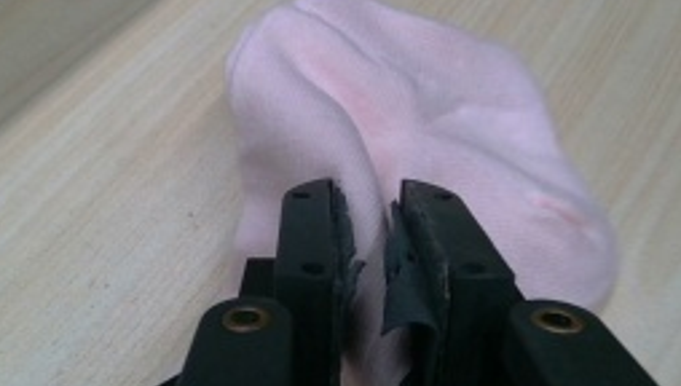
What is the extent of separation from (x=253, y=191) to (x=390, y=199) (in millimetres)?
37

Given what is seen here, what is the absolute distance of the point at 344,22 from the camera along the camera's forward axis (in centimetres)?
15.7

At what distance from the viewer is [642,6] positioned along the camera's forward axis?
0.612 ft

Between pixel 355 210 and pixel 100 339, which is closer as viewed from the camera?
pixel 355 210

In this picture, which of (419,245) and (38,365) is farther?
(38,365)

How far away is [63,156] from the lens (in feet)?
0.49

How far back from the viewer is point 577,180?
130 millimetres

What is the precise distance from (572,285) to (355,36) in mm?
82

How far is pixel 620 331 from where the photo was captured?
134 mm

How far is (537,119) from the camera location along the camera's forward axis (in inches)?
5.25

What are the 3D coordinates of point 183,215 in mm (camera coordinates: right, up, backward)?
(-39, -6, -143)

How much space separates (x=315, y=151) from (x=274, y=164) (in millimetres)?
14

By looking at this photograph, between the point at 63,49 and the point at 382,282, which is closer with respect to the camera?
the point at 382,282

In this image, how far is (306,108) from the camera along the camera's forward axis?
0.379ft

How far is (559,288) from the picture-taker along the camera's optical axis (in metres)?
0.11

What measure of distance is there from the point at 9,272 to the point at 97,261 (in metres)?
0.02

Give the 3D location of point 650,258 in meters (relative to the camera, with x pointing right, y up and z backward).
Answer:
(0.075, -0.016, -0.143)

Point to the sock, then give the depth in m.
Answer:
[419, 108], 0.130 m
